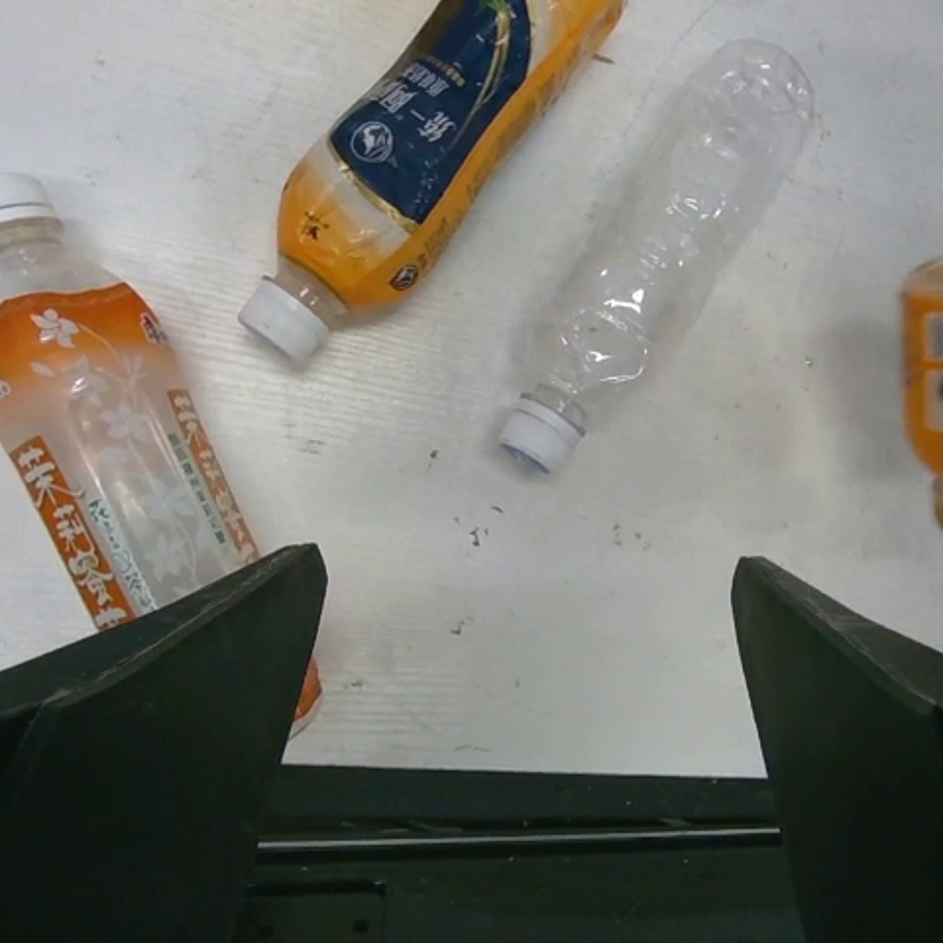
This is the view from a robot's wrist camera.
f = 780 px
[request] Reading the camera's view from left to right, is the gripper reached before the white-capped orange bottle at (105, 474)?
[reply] No.
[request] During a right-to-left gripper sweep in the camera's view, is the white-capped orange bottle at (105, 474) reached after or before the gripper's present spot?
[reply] After.
